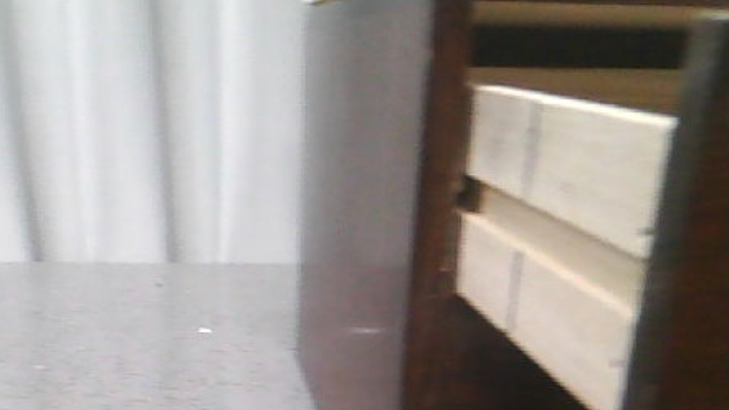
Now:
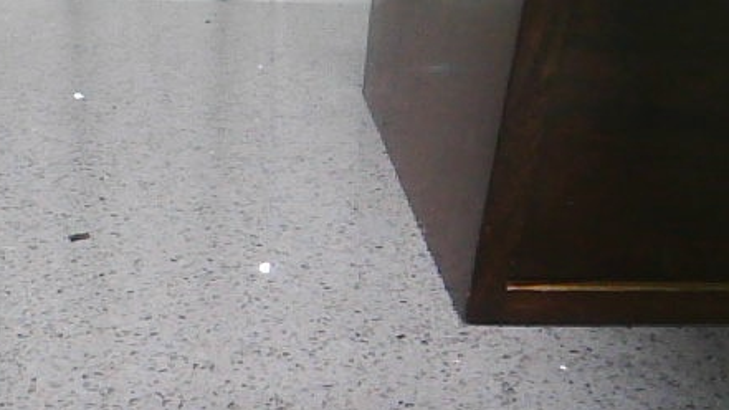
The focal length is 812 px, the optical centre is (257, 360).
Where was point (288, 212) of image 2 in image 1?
out of view
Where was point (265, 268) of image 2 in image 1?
out of view
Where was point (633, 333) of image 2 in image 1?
out of view
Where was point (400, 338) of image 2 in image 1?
out of view
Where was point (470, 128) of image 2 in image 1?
out of view
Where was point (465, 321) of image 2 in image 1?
out of view
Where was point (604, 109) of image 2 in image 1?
out of view
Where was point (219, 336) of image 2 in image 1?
out of view
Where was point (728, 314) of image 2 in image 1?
out of view
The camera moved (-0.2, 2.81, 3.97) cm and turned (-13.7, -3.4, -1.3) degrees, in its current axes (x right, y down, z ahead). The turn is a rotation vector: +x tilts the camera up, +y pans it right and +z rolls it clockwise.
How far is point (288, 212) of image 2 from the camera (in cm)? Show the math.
In image 1: out of view, so can't triangulate
Depth by eye ≈ 33.2 cm
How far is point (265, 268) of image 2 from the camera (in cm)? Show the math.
In image 1: out of view, so can't triangulate
Depth by eye ≈ 29.1 cm
